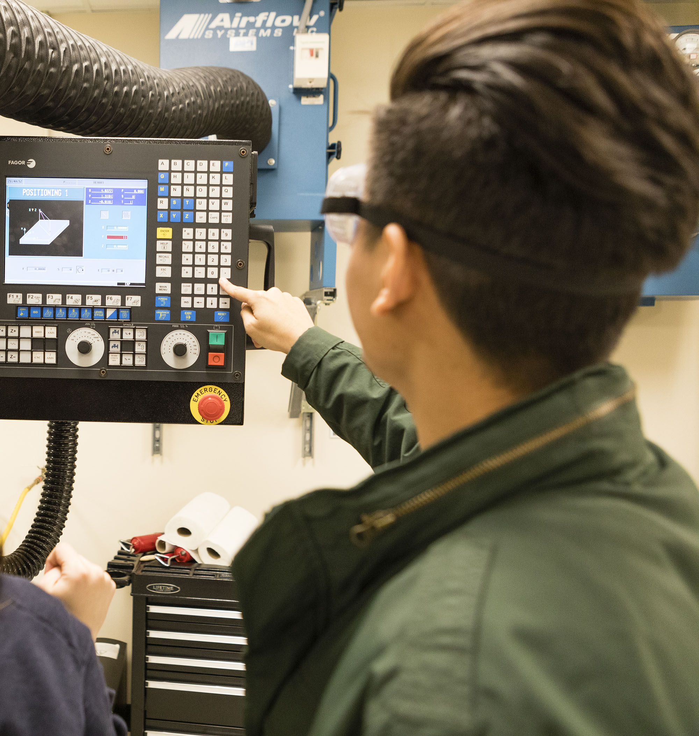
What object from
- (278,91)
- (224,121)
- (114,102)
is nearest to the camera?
(114,102)

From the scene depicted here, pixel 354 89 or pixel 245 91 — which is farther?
pixel 354 89

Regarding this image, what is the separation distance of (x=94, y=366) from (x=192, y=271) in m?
0.23

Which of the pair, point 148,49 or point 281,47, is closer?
point 281,47

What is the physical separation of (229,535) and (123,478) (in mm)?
593

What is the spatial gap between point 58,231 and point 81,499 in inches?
58.6

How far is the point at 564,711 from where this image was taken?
1.10 ft

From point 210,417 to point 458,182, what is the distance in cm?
65

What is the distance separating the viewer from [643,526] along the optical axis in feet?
1.34

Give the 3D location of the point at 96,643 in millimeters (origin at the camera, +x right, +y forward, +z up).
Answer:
(-935, 2064, -1021)

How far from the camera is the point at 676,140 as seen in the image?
429 millimetres

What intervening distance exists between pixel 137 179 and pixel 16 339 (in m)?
0.34

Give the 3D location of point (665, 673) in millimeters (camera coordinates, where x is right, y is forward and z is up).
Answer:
(213, 376, -206)

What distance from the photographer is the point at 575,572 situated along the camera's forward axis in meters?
0.38

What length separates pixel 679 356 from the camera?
2.08 meters

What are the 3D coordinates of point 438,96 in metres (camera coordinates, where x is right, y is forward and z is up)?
(0.07, 0.46, 0.22)

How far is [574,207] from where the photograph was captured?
1.38 ft

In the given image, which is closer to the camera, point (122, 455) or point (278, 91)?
point (278, 91)

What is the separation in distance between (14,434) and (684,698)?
230 cm

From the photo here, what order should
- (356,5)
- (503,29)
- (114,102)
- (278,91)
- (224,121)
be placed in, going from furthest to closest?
1. (356,5)
2. (278,91)
3. (224,121)
4. (114,102)
5. (503,29)

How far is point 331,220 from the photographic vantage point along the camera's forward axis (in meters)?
0.60

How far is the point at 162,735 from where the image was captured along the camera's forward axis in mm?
1735

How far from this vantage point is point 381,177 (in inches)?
20.0
